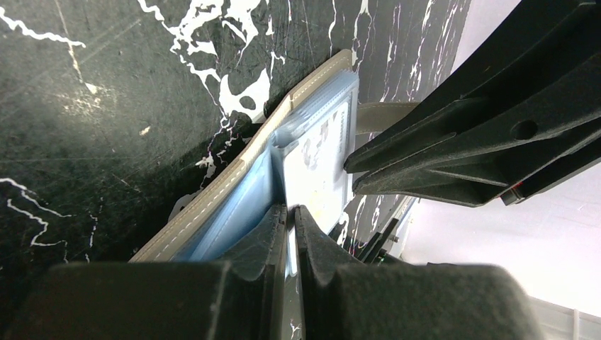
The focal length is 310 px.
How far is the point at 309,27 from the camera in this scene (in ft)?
0.445

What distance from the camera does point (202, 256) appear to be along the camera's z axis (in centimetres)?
9.5

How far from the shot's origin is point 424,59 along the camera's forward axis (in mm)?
332

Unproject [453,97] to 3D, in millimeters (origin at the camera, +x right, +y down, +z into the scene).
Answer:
(77, -36, 147)

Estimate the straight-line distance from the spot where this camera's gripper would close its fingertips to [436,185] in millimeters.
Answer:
89

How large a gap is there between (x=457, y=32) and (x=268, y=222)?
0.468 m

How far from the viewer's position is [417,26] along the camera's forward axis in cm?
26.9

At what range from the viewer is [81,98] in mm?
70

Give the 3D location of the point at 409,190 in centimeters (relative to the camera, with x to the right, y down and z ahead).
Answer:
(6.5, 1.0, 17.3)

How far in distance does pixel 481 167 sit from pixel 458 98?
0.042 metres

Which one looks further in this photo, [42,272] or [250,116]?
[250,116]

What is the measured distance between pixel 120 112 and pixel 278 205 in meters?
0.075

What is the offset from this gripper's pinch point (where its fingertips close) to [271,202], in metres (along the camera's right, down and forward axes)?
(-0.008, -0.005, -0.018)

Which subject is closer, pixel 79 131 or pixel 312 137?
pixel 79 131

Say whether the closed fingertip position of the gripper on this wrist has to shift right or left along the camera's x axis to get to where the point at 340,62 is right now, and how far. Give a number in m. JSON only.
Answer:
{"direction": "right", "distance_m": 0.027}

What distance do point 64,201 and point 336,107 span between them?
0.368 ft

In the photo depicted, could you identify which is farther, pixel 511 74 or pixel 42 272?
pixel 511 74

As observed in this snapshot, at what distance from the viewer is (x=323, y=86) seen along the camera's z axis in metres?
0.151

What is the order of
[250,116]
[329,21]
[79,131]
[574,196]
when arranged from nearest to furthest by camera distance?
[79,131], [250,116], [329,21], [574,196]

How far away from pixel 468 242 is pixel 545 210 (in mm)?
162

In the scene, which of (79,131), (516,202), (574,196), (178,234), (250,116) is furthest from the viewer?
(574,196)

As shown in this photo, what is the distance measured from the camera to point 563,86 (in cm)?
11.7

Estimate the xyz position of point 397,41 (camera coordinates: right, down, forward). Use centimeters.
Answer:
(8.0, -10.3, 23.9)

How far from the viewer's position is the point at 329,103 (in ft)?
0.471

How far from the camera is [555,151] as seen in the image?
13.6 centimetres

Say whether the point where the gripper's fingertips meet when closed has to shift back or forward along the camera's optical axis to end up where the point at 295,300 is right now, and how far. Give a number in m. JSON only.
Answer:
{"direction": "forward", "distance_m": 0.083}

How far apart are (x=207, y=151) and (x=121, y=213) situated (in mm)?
34
